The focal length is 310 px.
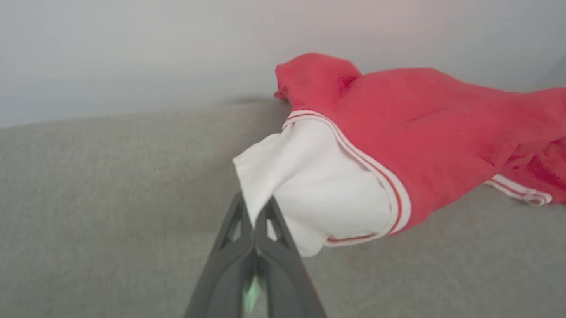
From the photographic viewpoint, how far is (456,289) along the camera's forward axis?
0.236m

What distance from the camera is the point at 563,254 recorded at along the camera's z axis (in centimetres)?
27.8

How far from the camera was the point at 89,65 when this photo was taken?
0.383 metres

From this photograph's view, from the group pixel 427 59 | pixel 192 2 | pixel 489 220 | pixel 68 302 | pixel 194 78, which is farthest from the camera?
pixel 427 59

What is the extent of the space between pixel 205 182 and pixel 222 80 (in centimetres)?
24.3

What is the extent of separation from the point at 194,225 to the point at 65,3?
0.952 ft

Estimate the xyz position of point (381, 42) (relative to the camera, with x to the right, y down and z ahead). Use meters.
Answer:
(0.143, -0.170, 0.468)

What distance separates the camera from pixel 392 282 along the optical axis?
0.229 meters

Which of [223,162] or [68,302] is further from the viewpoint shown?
[223,162]

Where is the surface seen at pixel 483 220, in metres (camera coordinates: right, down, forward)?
(0.177, 0.055, 0.282)

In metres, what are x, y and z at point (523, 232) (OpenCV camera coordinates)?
(0.213, 0.066, 0.283)

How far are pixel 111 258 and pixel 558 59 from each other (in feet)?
2.563

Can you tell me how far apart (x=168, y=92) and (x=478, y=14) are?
465 mm

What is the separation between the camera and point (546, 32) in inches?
20.95

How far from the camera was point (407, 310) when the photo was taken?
21.9 centimetres

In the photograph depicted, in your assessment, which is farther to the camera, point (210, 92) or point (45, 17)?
point (210, 92)

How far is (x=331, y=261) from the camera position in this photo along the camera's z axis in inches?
9.03

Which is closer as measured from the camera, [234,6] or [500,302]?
[500,302]

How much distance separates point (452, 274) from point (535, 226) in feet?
0.375

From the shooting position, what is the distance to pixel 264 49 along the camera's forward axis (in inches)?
16.87

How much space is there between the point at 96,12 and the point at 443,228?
1.364ft

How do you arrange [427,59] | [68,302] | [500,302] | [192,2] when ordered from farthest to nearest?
[427,59] > [192,2] > [500,302] > [68,302]

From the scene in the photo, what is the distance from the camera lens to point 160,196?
0.782 feet
